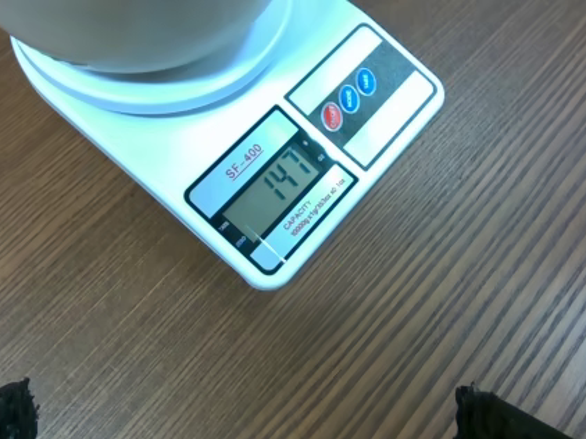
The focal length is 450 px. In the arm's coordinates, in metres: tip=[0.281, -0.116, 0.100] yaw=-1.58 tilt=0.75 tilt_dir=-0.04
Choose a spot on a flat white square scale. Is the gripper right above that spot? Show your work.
Flat white square scale: at (268, 195)
Going straight down, the gripper lands at: (245, 398)
Offset right in the image ≈ 0.009 m
Offset up in the image ≈ 0.091 m
Image right, in the arm's axes = (cos(yaw), sin(yaw)) = (cos(-1.58), sin(-1.58)) = (-0.009, -1.000)
Image up, in the arm's axes = (-sin(yaw), cos(yaw)) = (1.000, -0.009)
Move = offset right × image right + offset up × image up = 0.009 × (-0.009, -1.000) + 0.091 × (1.000, -0.009) = (0.091, -0.010) m
New position = tip + move = (0.281, -0.116) + (0.091, -0.010) = (0.372, -0.126) m
Length of the move = √(0.091² + (-0.010)²) = 0.092 m
Lined up (within 0.02 m)? 0.092 ≥ 0.02, so no
